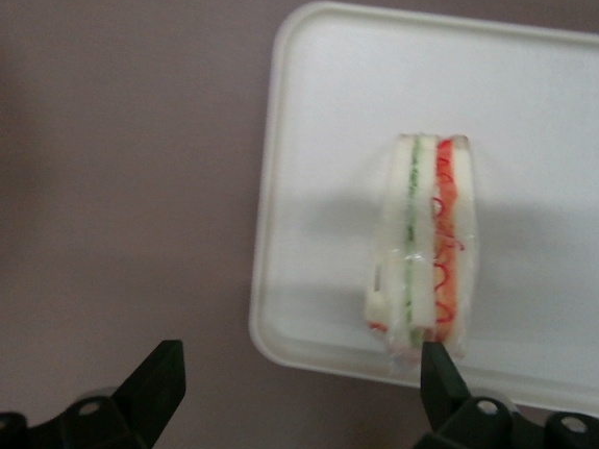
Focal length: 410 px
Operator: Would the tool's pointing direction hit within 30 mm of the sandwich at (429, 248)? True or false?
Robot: False.
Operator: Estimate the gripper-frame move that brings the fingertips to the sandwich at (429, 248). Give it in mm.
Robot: 64 mm right, 24 mm up and 65 mm forward.
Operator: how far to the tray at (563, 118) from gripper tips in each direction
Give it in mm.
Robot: 168 mm right, 100 mm up and 129 mm forward.
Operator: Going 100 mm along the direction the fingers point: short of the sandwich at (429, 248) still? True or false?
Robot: False.
